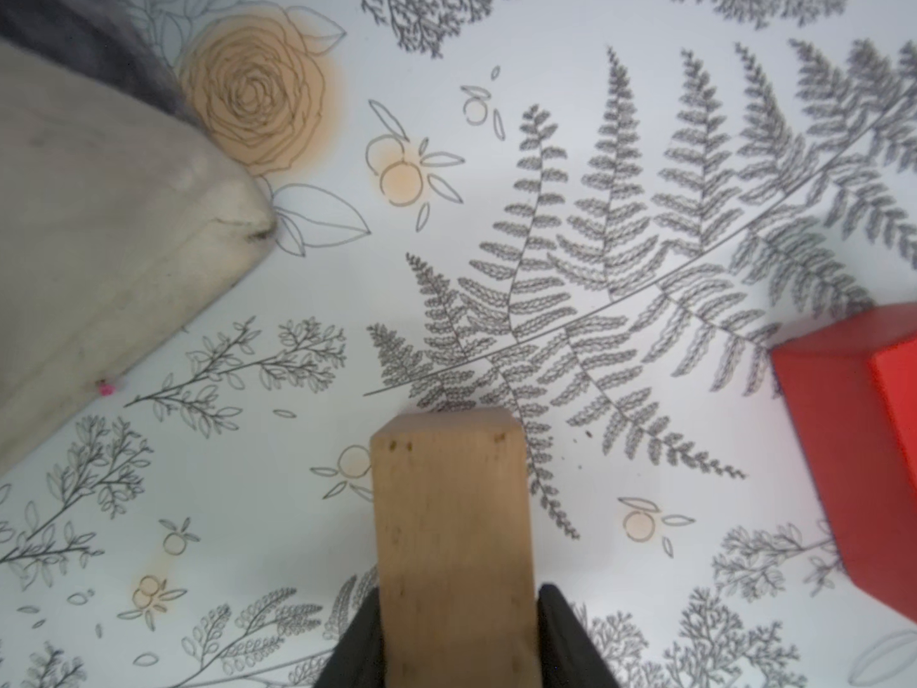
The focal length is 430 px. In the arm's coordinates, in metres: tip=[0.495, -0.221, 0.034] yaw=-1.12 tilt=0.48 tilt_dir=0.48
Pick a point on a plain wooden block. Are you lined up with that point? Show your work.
Plain wooden block: pixel (455, 545)
Going straight down, the gripper lands at: (457, 605)
Offset right in the picture ~ 0.000 m
Offset up in the picture ~ 0.018 m
Picture right, in the arm's axes = (cos(yaw), sin(yaw)) = (cos(-1.12), sin(-1.12)) = (0.436, -0.900)
Picture up, in the arm's axes = (-sin(yaw), cos(yaw)) = (0.900, 0.436)
Move = offset right * picture right + offset up * picture up = 0.000 * (0.436, -0.900) + 0.018 * (0.900, 0.436) = (0.016, 0.008) m
Target = tip + move = (0.495, -0.221) + (0.016, 0.008) = (0.511, -0.213) m
Distance to move = sqrt(0.016**2 + 0.008**2) = 0.018 m
Lined up (within 0.02 m)? 0.018 < 0.02, so yes
